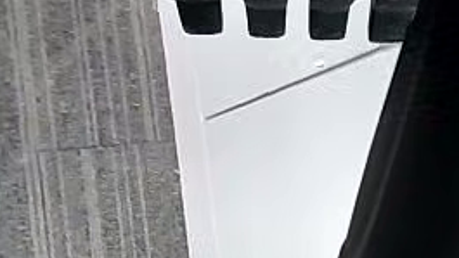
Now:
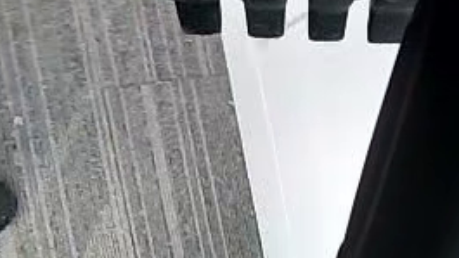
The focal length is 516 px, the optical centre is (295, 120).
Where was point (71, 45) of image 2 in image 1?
[9, 105]
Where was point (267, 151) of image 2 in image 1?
[208, 227]
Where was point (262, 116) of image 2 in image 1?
[205, 191]
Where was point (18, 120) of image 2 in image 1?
out of view
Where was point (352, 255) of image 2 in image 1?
on the gripper
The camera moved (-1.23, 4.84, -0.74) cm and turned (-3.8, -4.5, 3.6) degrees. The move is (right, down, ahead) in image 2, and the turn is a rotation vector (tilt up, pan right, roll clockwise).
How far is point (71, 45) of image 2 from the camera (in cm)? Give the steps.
Match in image 1: (9, 105)
Lens distortion: small
Without the rotation = (9, 105) rotated by (3.8, 4.5, -3.6) degrees = (58, 88)
Shift in y = 88 - 45 = 43 px
Pixels from centre = 88 - 120 = -32 px
Depth = (focal length · move down - pixels from centre · move ahead) / shift = (516 · 4.84 - (-32) · (-0.74)) / 43 = (2497.44 - 23.68) / 43 = 2473.76 / 43 = 57.5 cm
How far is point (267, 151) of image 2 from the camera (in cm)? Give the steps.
Match in image 1: (208, 227)
Lens distortion: small
Without the rotation = (208, 227) rotated by (3.8, 4.5, -3.6) degrees = (256, 195)
Shift in y = 195 - 151 = 44 px
Pixels from centre = 195 - 120 = 75 px
Depth = (focal length · move down - pixels from centre · move ahead) / shift = (516 · 4.84 - 75 · (-0.74)) / 44 = (2497.44 - (-55.5)) / 44 = 2552.94 / 44 = 58.0 cm
